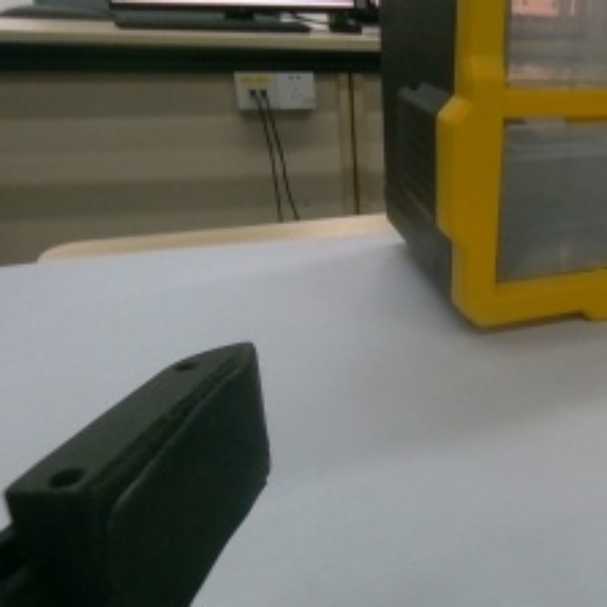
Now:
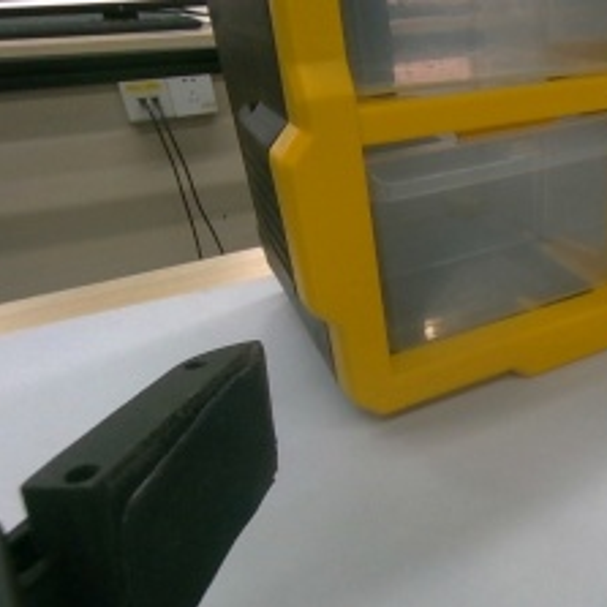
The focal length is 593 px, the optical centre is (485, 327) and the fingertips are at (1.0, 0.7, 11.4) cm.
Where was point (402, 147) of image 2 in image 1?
[529, 123]
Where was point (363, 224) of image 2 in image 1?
[494, 174]
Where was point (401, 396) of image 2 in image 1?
[498, 314]
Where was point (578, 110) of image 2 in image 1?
out of view
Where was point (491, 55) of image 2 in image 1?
[592, 68]
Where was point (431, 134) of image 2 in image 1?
[549, 116]
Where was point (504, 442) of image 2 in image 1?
[572, 359]
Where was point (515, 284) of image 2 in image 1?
[589, 251]
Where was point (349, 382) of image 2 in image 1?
[462, 296]
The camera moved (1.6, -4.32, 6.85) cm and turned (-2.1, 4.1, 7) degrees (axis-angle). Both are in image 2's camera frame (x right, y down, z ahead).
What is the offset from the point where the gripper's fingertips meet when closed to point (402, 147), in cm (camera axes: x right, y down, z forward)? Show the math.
In image 1: (529, 123)
Lens distortion: small
Without the rotation = (529, 123) rotated by (2.1, -4.1, -7) degrees = (460, 97)
Disparity in x = 460 − 402 = 58 px
Pixels from centre = 460 − 485 = -25 px
Depth = (focal length × move right − pixels from centre × move ahead) / disparity = (593 × 1.6 − (-25) × 6.85) / 58 = (948.8 − (-171.25)) / 58 = 1120.05 / 58 = 19.3 cm
Right of the camera = (x − centre x) × depth / focal length = (402 − 485) × 19.3 / 593 = -2.7 cm
Down from the camera = (y − centre y) × depth / focal length = (147 − 327) × 19.3 / 593 = -5.9 cm
Offset = (right, down, depth) − fingertips = (-2.7, -5.9, 19.3) − (1.0, 0.7, 11.4) = (-3.7, -6.6, 7.9) cm
Would the fingertips close on that exact spot? no
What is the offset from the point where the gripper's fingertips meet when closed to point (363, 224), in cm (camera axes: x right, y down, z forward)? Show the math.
In image 1: (494, 174)
Lens distortion: small
Without the rotation = (494, 174) rotated by (2.1, -4.1, -7) degrees = (431, 153)
Disparity in y = 153 − 224 = -71 px
Pixels from centre = 153 − 327 = -174 px
Depth = (focal length × move down − pixels from centre × move ahead) / disparity = (593 × (-4.32) − (-174) × 6.85) / (-71) = (-2561.76 − (-1191.9)) / (-71) = -1369.86 / (-71) = 19.3 cm
Right of the camera = (x − centre x) × depth / focal length = (363 − 485) × 19.3 / 593 = -4.0 cm
Down from the camera = (y − centre y) × depth / focal length = (224 − 327) × 19.3 / 593 = -3.4 cm
Offset = (right, down, depth) − fingertips = (-4.0, -3.4, 19.3) − (1.0, 0.7, 11.4) = (-5.0, -4.1, 7.9) cm
Would the fingertips close on that exact spot? no
